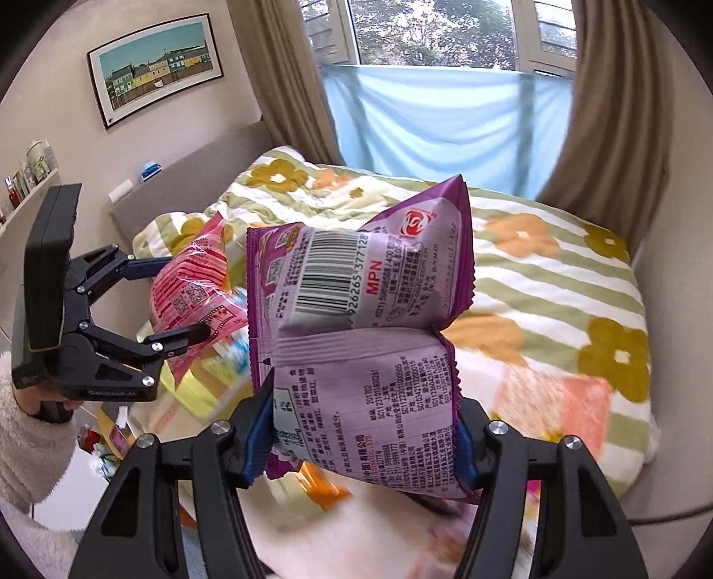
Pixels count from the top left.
Between point [435, 218] and point [583, 227], the more distant from the lens is point [583, 227].
In this image, the depth of point [306, 201] is roughly one hundred eighteen centimetres.
The 3D distance between point [583, 227] and point [397, 102] comes to one hundred eleven centimetres.
In camera coordinates, point [397, 102] has a depth of one hundred sixteen centimetres.
Along the camera's viewing axis, point [345, 148] is one hundred fifty-one centimetres out.
Between point [338, 224] and point [350, 336], the one lying at greater depth is point [338, 224].
The distance separating point [345, 148] and point [306, 201] is roughly sixty-two centimetres.
As the crow flies, point [435, 218] to point [338, 224] is one hundred centimetres.
